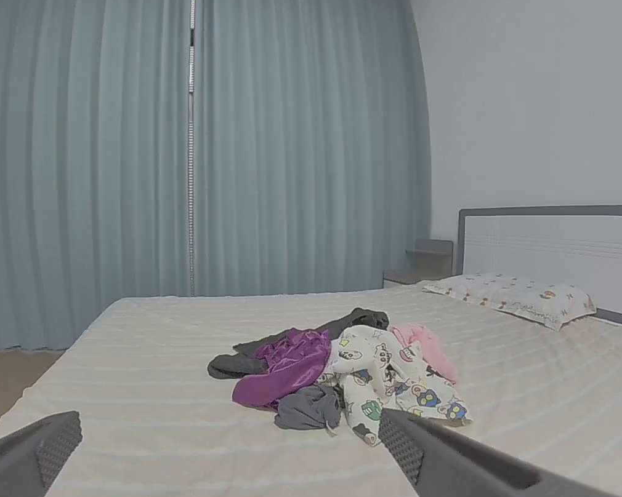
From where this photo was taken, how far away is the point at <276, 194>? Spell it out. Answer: one hundred eighty-four centimetres
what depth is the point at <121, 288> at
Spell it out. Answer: one hundred fifty-two centimetres
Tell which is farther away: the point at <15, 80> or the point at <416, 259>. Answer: the point at <416, 259>
